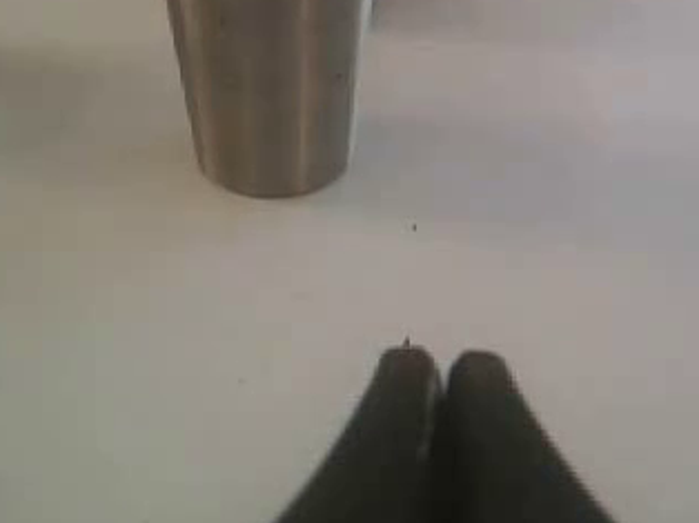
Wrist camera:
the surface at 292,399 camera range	13.1 inches
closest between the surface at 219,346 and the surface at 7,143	The surface at 219,346
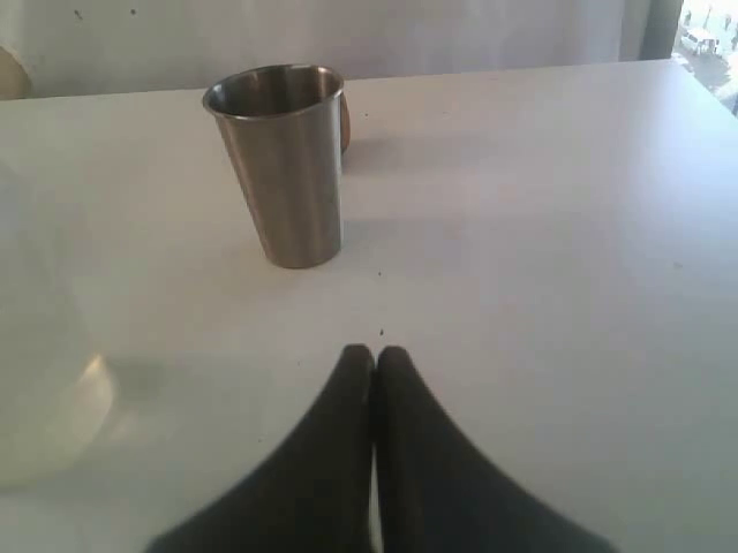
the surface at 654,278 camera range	14.4 inches
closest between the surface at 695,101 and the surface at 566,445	The surface at 566,445
